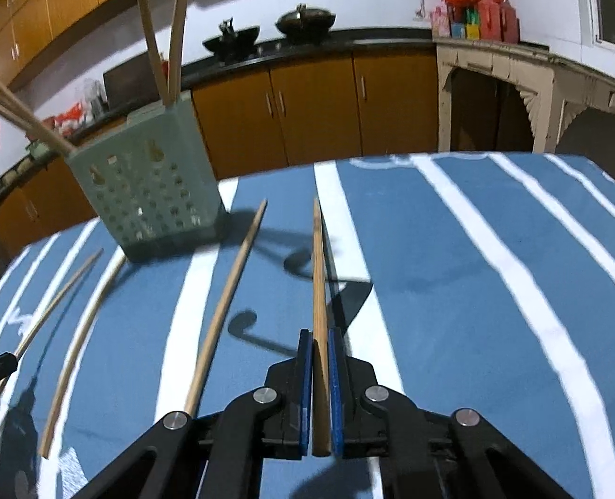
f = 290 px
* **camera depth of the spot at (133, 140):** 20.5 cm
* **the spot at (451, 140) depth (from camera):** 137.5 cm
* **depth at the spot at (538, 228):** 23.0 cm
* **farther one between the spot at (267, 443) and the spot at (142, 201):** The spot at (142, 201)
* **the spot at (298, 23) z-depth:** 115.1 cm
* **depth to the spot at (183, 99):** 21.1 cm
